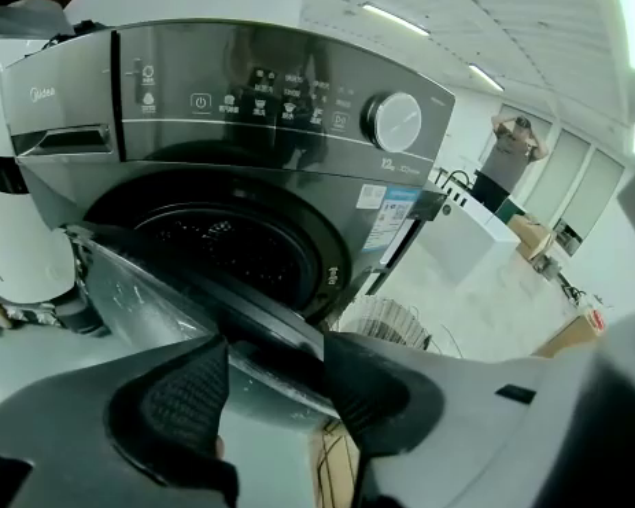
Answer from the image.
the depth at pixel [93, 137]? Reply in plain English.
I'd estimate 11.9 centimeters.
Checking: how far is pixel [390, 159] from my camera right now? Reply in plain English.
Maybe 25.3 centimeters.
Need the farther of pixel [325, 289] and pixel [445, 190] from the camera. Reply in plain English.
Pixel [445, 190] is the farther one.
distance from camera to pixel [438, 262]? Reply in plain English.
It's roughly 221.7 centimeters from the lens.
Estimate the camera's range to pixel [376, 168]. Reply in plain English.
I'd estimate 25.5 centimeters.
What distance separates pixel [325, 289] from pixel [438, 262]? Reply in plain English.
I get 222.8 centimeters.
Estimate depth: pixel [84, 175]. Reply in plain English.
About 13.9 centimeters.
